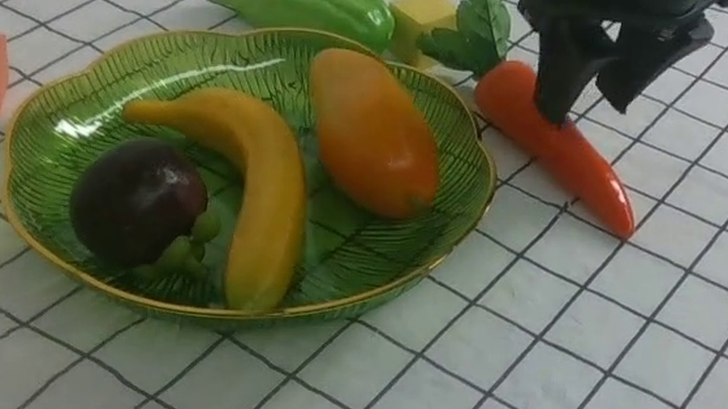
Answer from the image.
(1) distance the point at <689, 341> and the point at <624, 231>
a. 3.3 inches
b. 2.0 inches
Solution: a. 3.3 inches
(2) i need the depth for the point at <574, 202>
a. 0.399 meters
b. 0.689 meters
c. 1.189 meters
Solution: b. 0.689 meters
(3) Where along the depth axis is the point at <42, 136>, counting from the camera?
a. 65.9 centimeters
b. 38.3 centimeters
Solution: a. 65.9 centimeters
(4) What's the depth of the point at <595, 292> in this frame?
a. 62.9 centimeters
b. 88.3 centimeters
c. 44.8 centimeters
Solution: a. 62.9 centimeters
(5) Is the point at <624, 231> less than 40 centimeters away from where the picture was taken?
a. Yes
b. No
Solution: b. No
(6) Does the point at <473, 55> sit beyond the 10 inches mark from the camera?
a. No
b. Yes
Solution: b. Yes
